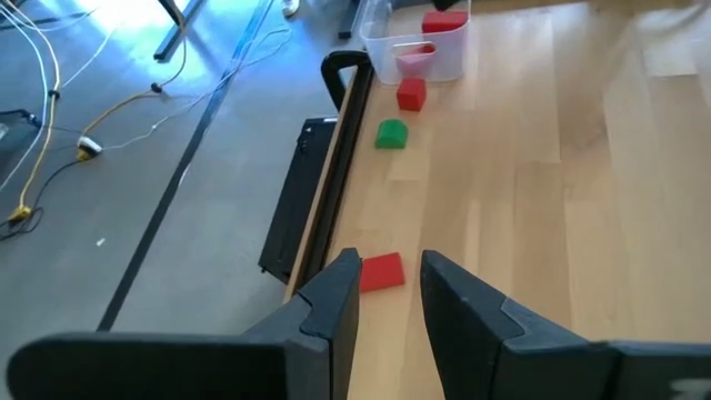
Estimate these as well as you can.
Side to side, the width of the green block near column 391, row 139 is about 0.036 m.
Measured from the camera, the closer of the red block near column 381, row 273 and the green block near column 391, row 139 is the red block.
